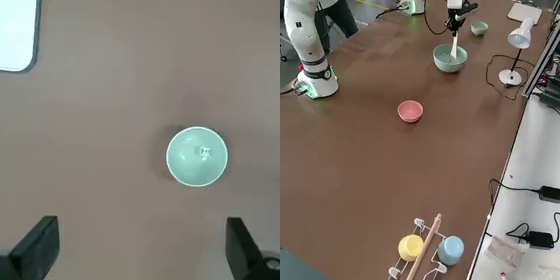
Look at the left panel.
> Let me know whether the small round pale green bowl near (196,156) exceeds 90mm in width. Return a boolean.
True
